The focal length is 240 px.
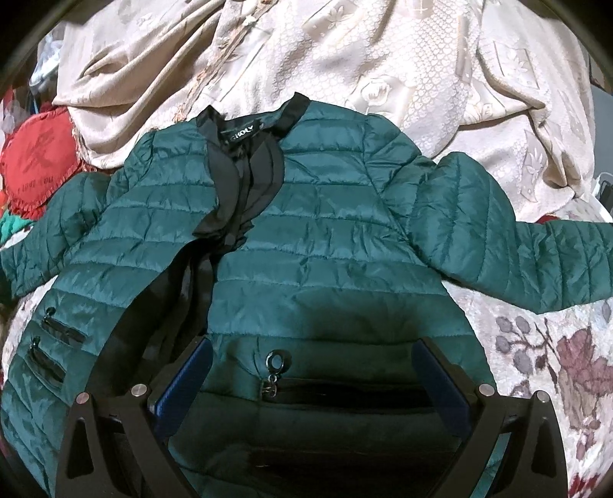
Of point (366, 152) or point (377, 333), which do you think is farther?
point (366, 152)

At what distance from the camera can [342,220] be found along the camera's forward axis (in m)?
0.238

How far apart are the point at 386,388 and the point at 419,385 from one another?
0.069 feet

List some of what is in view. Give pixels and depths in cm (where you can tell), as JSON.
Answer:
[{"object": "floral fleece blanket", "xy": [544, 353]}, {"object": "hem pocket zipper", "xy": [276, 364], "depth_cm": 12.2}]

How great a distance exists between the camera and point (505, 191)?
269 mm

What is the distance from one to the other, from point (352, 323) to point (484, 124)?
408mm

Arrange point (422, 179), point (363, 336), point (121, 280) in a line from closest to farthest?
point (363, 336), point (121, 280), point (422, 179)

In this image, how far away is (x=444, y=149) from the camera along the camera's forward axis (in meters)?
0.291

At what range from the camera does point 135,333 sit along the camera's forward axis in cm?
12.9

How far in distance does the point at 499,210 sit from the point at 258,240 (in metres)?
0.286

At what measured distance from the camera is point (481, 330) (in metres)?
0.173

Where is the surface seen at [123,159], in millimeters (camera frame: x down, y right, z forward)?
(-224, -372, 326)

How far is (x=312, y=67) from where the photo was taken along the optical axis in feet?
0.936

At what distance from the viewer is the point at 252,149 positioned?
278 millimetres

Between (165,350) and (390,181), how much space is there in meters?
0.277

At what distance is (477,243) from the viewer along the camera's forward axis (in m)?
0.200

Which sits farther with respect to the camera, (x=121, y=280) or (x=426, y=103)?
(x=426, y=103)

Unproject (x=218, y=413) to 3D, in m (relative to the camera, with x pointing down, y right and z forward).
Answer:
(0.073, -0.047, 0.099)
